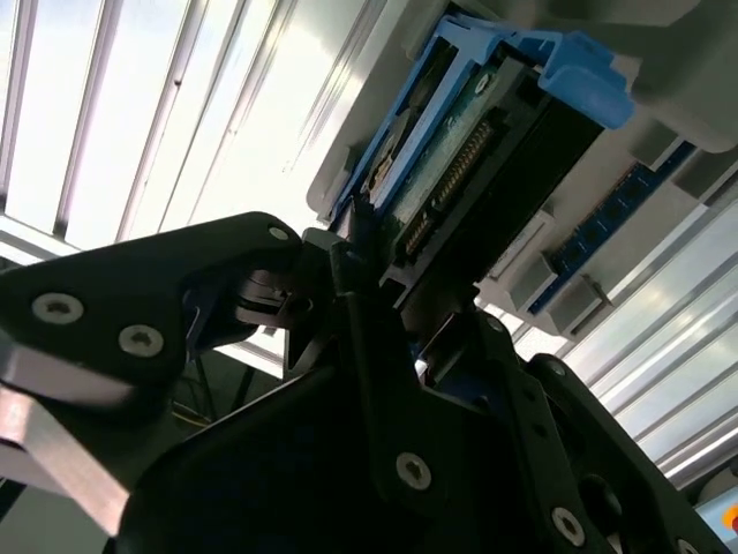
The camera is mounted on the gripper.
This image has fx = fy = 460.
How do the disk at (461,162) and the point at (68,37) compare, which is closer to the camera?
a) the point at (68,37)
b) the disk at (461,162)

b) the disk at (461,162)

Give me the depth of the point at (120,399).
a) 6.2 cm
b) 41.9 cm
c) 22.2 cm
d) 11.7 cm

a) 6.2 cm

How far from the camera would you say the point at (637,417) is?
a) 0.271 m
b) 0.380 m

b) 0.380 m

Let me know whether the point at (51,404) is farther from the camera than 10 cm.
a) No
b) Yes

a) No

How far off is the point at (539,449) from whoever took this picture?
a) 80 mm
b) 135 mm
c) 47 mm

a) 80 mm

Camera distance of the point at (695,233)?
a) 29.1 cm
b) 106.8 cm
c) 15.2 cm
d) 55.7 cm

a) 29.1 cm

